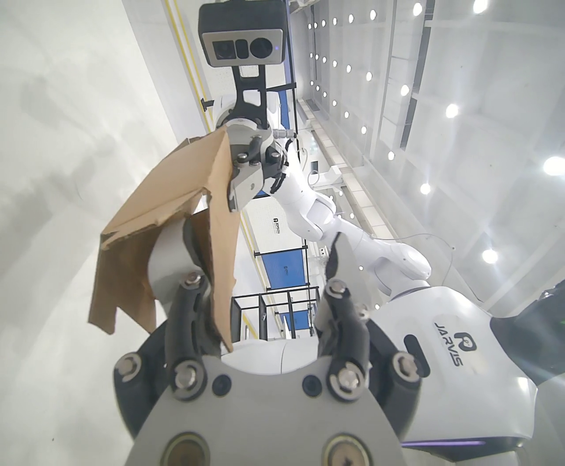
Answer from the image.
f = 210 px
**Question:** What is the depth value of the point at (160, 147)? Answer in metres. No need to be exact.
**Answer:** 0.5 m

**Question:** What depth would a depth sensor at the camera report for the point at (415, 54)? Answer in metres. No need to be exact.
**Answer:** 3.6 m

**Question:** Of the point at (381, 110) and the point at (424, 90), which lies nearer to the camera?
**Answer:** The point at (424, 90)

**Question:** 0.4 m — is the point at (75, 182) closer than that to the camera?
**Answer:** Yes

**Question:** What distance separates the point at (439, 212) from the camera? Answer in metres. No need to be exact.
**Answer:** 4.0 m

**Question:** Need depth of the point at (423, 16) from the camera. Answer in metres. No need to be exact.
**Answer:** 3.2 m

